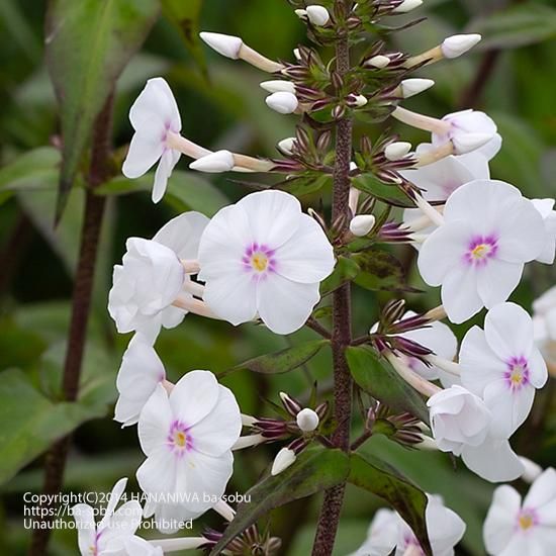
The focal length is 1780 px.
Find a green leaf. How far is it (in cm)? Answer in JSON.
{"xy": [175, 192], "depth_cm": 42.3}
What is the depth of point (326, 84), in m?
0.33
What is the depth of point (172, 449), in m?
0.32
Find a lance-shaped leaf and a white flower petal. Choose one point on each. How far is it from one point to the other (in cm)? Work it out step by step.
Lance-shaped leaf: pixel (282, 359), depth ≈ 33.1 cm
White flower petal: pixel (155, 421), depth ≈ 31.7 cm
Gap in the image plane ≈ 2.5 cm
Depth gap = 33.1 - 31.7 = 1.4 cm
Distance = sqrt(gap in the image plane^2 + depth gap^2) = sqrt(2.5^2 + 1.4^2) = 2.9 cm
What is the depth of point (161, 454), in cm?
31.7
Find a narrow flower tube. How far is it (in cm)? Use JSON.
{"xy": [239, 51], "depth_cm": 33.9}
